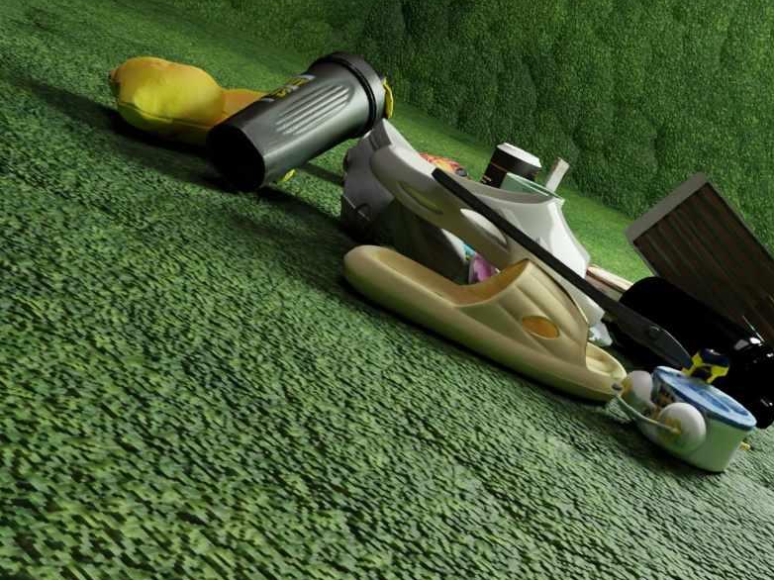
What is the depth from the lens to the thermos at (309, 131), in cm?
93.8
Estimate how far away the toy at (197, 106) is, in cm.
96.4
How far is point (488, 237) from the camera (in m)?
0.806
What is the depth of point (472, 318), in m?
0.712
